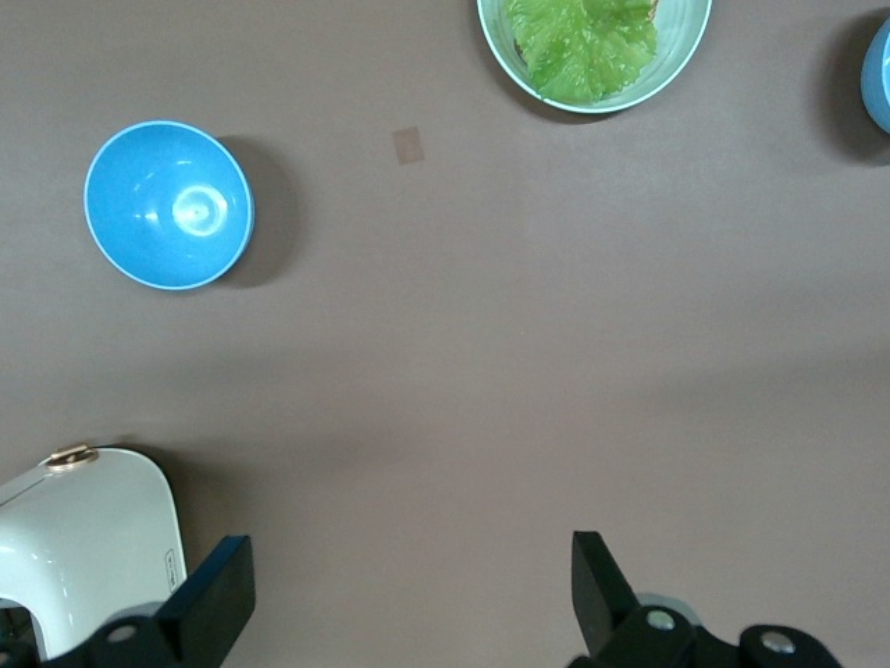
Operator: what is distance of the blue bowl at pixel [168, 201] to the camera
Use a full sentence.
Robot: The photo places the blue bowl at pixel [168, 201] at a depth of 18.7 inches.
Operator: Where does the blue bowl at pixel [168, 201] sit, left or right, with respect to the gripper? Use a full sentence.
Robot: The blue bowl at pixel [168, 201] is positioned to the gripper's left.
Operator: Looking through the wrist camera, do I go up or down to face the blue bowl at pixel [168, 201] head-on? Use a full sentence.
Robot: Seen from the hand camera, aiming at the blue bowl at pixel [168, 201] calls for a shift up.
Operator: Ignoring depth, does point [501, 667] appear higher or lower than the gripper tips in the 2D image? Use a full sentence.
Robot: Point [501, 667] is lower in the 2D image.
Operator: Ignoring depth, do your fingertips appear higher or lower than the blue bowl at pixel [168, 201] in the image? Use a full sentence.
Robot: The fingertips are lower in the image.
